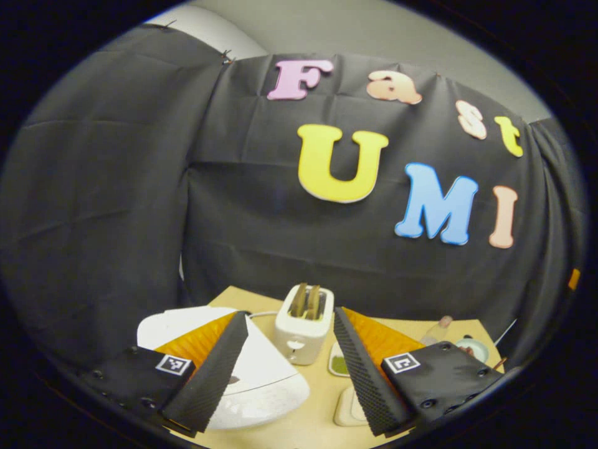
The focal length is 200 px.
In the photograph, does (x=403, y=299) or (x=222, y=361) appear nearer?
(x=222, y=361)

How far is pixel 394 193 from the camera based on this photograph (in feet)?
2.271

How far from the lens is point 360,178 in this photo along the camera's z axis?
71.5 centimetres

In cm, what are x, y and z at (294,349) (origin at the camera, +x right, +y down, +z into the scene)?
(-0.6, 35.7, 40.7)

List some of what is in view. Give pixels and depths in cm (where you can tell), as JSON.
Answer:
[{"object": "white rice cooker", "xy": [261, 386]}, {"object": "toaster", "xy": [303, 330], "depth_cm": 40.1}, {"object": "table", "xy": [317, 424]}]

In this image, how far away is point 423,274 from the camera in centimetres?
69.1

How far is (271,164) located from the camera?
78.1cm

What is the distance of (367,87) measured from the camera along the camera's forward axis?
0.645 metres

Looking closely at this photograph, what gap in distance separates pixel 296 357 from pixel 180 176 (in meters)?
0.921

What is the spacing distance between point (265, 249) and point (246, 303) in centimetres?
27.6

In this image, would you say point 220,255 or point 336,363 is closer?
point 336,363

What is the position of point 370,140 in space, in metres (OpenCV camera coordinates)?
(0.288, -0.374, 0.683)

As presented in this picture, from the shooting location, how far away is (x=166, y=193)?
71.7 cm

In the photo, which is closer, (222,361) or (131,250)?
(222,361)

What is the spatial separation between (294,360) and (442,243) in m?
0.725

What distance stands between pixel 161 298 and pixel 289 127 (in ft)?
3.532

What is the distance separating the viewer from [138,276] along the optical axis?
0.619 m

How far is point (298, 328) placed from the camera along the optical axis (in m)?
0.405
